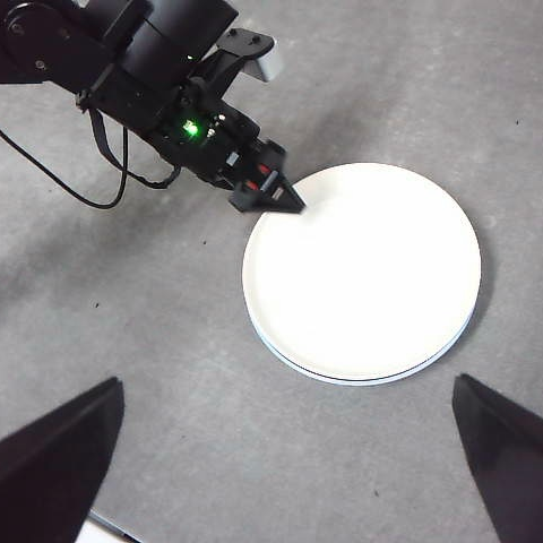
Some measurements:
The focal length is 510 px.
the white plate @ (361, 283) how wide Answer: 20.8 centimeters.
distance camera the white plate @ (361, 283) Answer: 46.5 centimeters.
